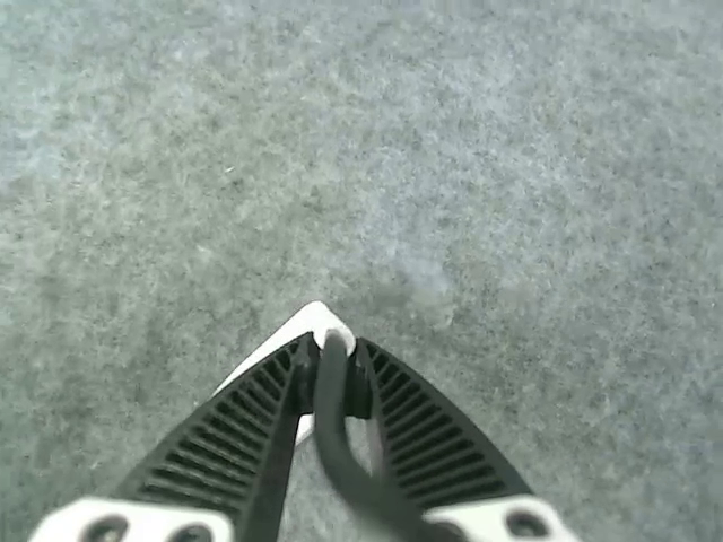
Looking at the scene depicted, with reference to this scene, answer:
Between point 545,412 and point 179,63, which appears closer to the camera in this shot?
point 545,412

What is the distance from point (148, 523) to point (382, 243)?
5.15 inches

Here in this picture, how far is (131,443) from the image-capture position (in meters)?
0.18

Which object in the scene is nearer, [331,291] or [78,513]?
[78,513]

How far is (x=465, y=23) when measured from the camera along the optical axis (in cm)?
20.6

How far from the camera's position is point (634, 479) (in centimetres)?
17.8

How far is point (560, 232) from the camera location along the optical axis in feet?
0.63

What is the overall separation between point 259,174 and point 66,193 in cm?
7.2

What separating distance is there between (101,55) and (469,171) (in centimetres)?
15.1

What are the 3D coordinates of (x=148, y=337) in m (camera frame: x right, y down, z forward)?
(-0.074, 0.026, 0.184)

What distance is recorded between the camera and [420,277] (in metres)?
0.19

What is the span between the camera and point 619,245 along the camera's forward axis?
19.2cm

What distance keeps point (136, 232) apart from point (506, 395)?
0.482ft

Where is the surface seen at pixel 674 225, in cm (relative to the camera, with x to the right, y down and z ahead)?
(12.0, -1.5, 19.3)

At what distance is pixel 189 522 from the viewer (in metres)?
0.07

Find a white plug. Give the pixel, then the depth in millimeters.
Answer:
[319, 320], 182 millimeters

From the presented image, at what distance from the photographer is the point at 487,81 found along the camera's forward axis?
20.2 cm

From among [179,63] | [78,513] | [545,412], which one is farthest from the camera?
[179,63]
